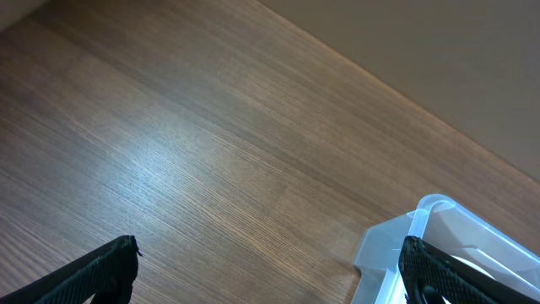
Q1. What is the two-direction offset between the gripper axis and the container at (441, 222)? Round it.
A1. The sideways and vertical offset from the gripper's axis to the container at (441, 222) is 19 centimetres to the right and 13 centimetres down.

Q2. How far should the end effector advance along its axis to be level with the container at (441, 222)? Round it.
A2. Estimated 17 centimetres.

